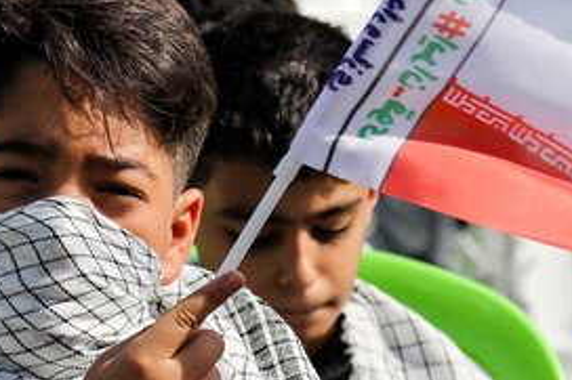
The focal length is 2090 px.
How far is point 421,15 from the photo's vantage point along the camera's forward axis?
2.10 m

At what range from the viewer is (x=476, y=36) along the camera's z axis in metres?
2.10

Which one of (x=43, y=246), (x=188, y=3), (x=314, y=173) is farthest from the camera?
(x=188, y=3)

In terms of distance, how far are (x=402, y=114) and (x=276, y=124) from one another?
1.73 feet

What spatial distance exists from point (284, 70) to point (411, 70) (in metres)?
0.61

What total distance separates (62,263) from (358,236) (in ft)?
2.21

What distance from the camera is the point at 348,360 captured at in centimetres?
255

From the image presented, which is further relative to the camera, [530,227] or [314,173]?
[314,173]

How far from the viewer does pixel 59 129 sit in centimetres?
204

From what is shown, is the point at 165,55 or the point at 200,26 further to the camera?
the point at 200,26

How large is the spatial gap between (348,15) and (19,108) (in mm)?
2698

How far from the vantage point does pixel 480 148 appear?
7.01 feet

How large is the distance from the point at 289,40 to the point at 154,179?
70cm

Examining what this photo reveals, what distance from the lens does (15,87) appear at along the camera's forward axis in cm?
208

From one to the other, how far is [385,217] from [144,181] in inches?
71.4

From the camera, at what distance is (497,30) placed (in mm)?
2105

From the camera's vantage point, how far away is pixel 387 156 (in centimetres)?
212

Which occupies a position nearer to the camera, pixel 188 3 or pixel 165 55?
pixel 165 55

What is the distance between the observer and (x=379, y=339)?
2.59 meters

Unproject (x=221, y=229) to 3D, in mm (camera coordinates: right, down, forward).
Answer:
(-79, 50, 2598)

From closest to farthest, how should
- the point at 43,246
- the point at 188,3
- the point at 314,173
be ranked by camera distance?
the point at 43,246 → the point at 314,173 → the point at 188,3

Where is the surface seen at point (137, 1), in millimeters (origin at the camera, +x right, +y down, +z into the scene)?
(-156, -199, 2195)

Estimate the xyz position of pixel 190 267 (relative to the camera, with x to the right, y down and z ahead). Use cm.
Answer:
(-10, 8, 227)
